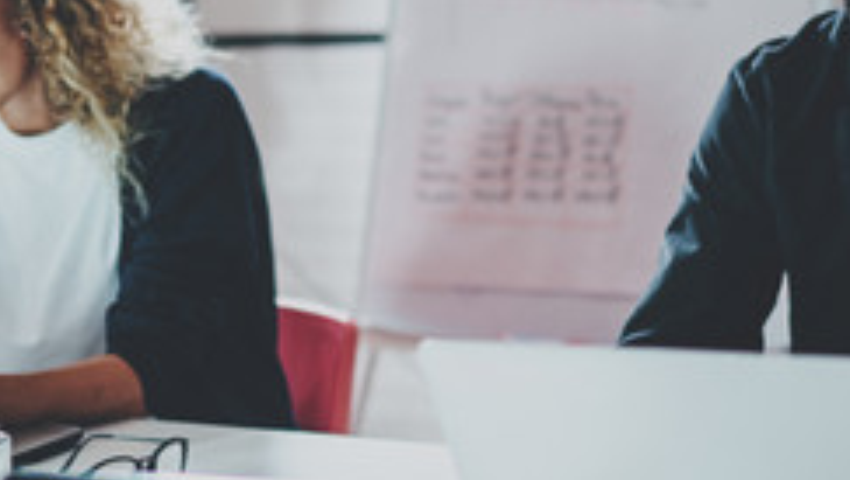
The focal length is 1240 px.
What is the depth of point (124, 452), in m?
1.22
